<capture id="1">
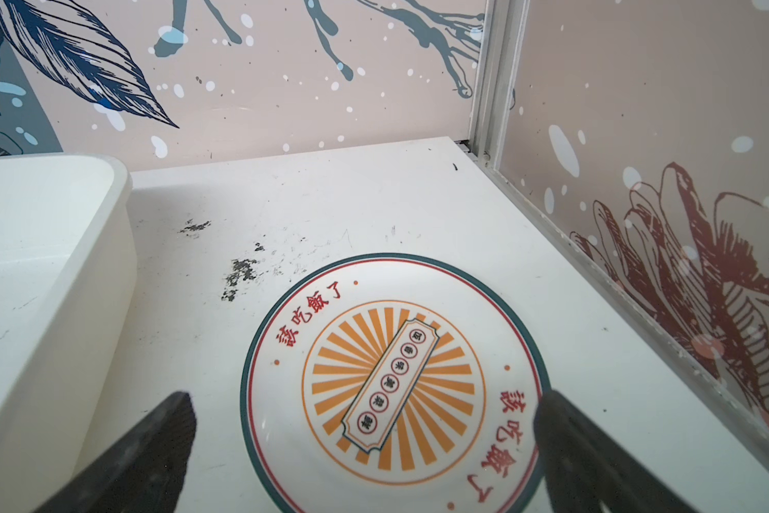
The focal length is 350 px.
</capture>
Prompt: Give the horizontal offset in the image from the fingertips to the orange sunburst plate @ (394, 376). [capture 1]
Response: right: 2.1 cm

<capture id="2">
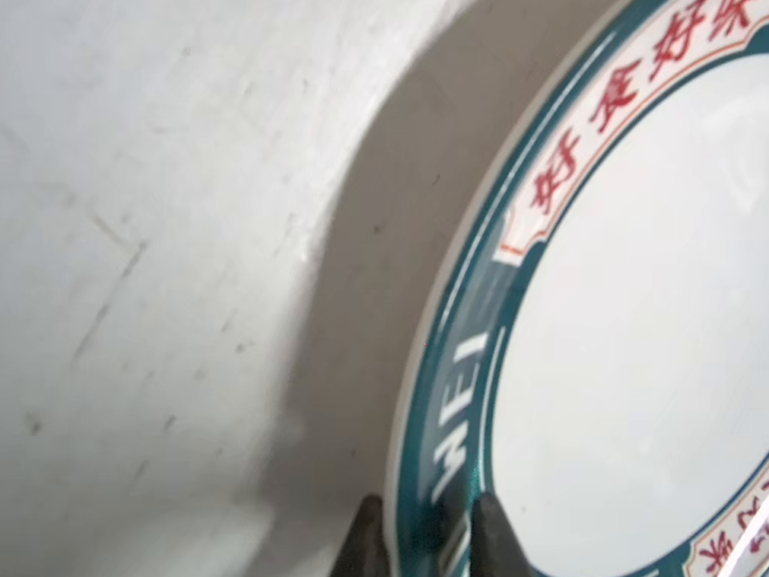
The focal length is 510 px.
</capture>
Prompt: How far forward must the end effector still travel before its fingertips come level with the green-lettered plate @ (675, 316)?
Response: 3.6 cm

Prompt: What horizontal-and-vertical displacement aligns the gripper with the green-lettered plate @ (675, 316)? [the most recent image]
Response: right: 5.8 cm / up: 1.6 cm

